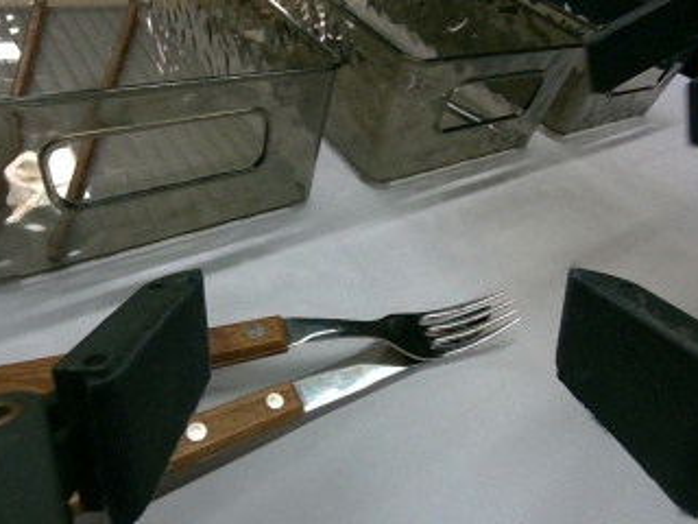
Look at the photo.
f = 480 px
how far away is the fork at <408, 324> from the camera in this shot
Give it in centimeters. about 20.1 centimeters
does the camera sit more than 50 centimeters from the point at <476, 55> no
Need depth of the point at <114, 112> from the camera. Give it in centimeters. about 15.6 centimeters
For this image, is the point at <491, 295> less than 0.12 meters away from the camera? no
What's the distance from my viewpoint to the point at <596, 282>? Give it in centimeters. about 7.3 centimeters
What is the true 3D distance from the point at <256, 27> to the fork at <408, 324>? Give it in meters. about 0.173 meters
